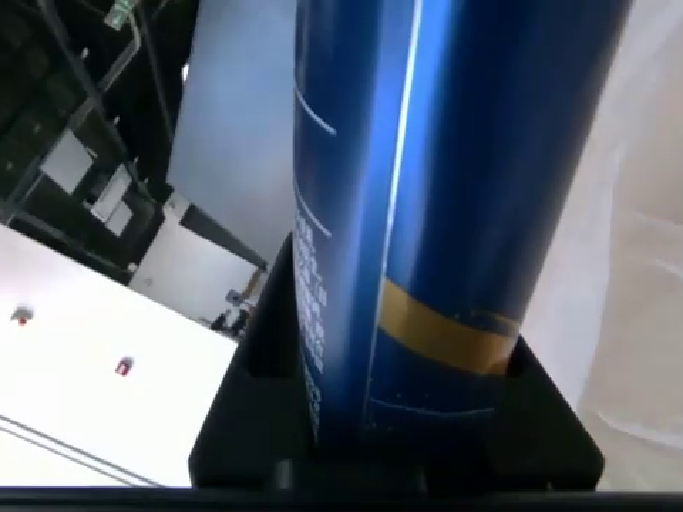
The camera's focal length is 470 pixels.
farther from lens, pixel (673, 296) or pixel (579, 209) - pixel (579, 209)
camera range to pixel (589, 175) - 29 cm
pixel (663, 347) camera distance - 19 cm
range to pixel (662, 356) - 19 cm
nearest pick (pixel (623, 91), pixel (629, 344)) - pixel (629, 344)
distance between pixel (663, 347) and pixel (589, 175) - 14 cm
